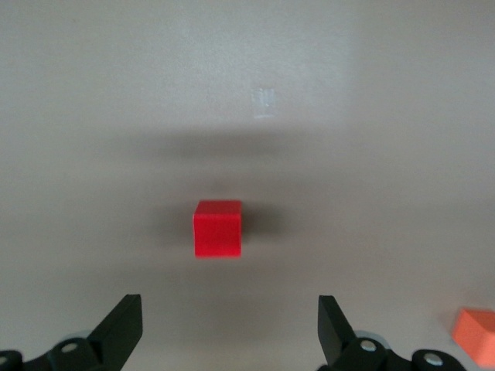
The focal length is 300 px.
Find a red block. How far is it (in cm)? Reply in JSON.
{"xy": [217, 216], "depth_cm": 30.8}
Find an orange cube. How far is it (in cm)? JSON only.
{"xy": [473, 332], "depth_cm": 39.2}
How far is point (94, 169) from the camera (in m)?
0.34
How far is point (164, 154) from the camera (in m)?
0.33
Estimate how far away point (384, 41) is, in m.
0.31
